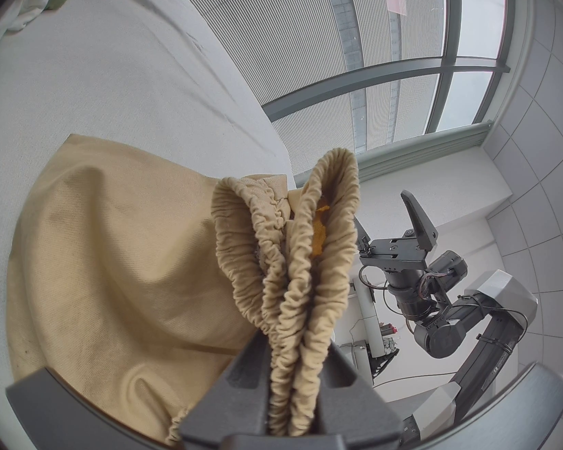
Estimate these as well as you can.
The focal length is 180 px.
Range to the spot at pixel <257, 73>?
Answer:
92.9 cm.
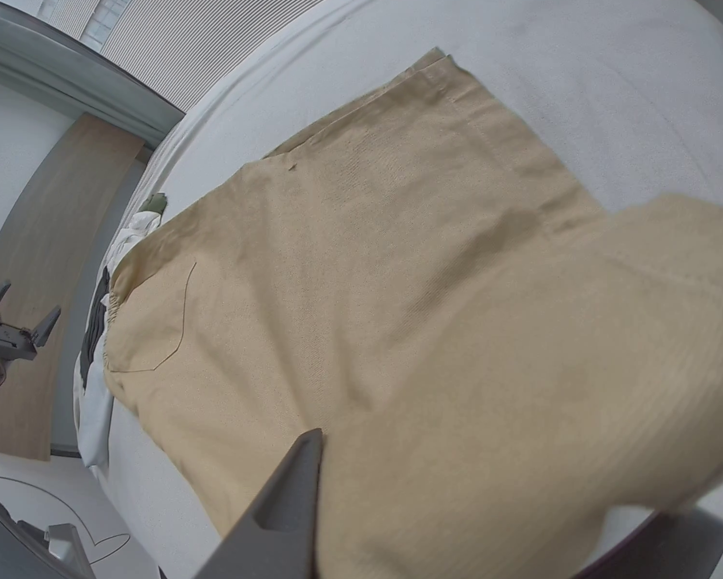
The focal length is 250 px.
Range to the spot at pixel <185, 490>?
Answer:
13.6 cm.
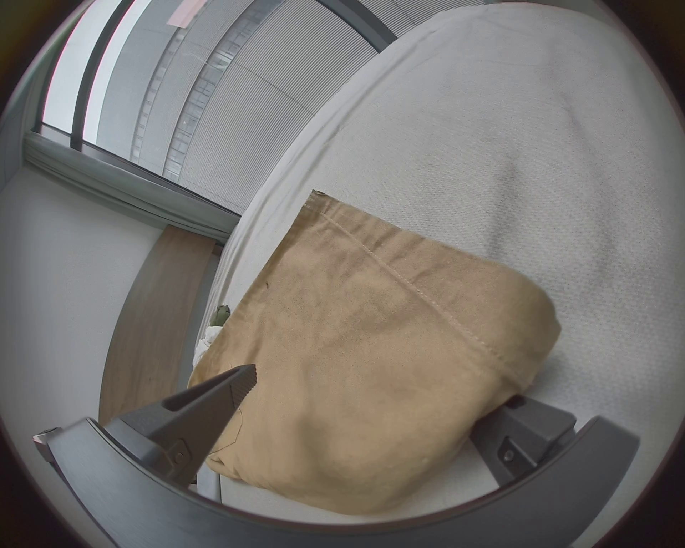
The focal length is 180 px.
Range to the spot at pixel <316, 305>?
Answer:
14.0 cm.
